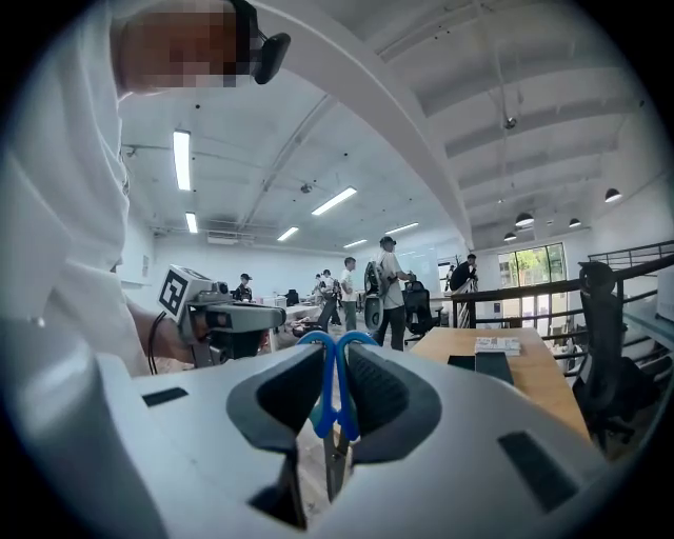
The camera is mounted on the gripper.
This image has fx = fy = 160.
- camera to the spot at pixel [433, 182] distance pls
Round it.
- About 56in.
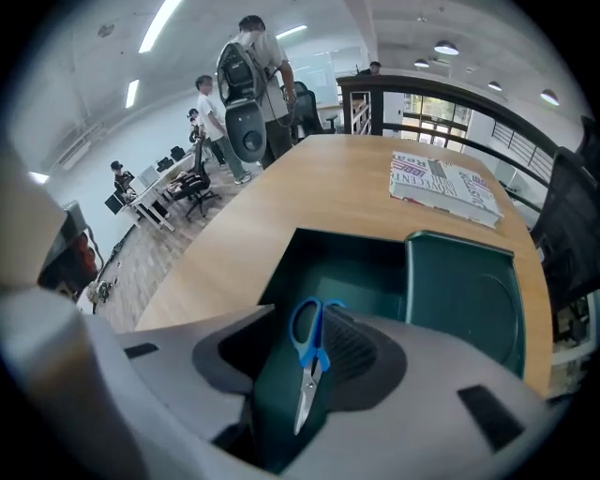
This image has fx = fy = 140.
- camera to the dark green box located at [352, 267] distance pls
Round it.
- About 7in.
